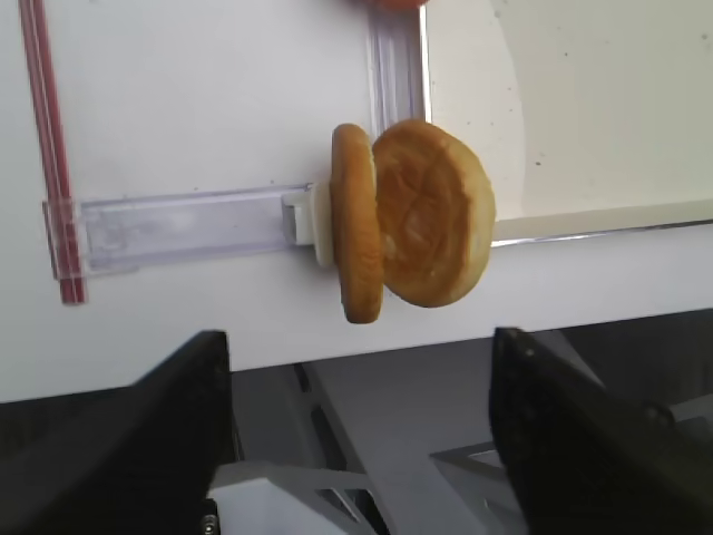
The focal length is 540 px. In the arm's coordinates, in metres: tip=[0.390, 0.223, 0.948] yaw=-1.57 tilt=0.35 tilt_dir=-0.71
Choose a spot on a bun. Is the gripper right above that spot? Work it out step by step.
Bun: pixel (435, 192)
Where the gripper would land: (280, 256)
Error right in the picture ≈ 0.062 m
Error up in the picture ≈ 0.036 m
Picture right, in the arm's axes = (cos(yaw), sin(yaw)) = (cos(-1.57), sin(-1.57)) = (0.001, -1.000)
Picture up, in the arm's axes = (-sin(yaw), cos(yaw)) = (1.000, 0.001)
Move = error right × picture right + error up × picture up = 0.062 × (0.001, -1.000) + 0.036 × (1.000, 0.001) = (0.036, -0.062) m
New position = tip + move = (0.390, 0.223) + (0.036, -0.062) = (0.426, 0.161) m
Distance to move = √(0.036² + (-0.062)²) = 0.072 m
Lined up (within 0.02 m)? 0.072 ≥ 0.02, so no
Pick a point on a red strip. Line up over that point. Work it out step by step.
Red strip: pixel (33, 17)
Where the gripper would land: (280, 256)
Error right in the picture ≈ -0.112 m
Error up in the picture ≈ 0.117 m
Picture right, in the arm's axes = (cos(yaw), sin(yaw)) = (cos(-1.57), sin(-1.57)) = (0.001, -1.000)
Picture up, in the arm's axes = (-sin(yaw), cos(yaw)) = (1.000, 0.001)
Move = error right × picture right + error up × picture up = -0.112 × (0.001, -1.000) + 0.117 × (1.000, 0.001) = (0.117, 0.112) m
New position = tip + move = (0.390, 0.223) + (0.117, 0.112) = (0.507, 0.335) m
Distance to move = √(0.117² + 0.112²) = 0.162 m
Lined up to begin with (within 0.02 m)? 0.162 ≥ 0.02, so no
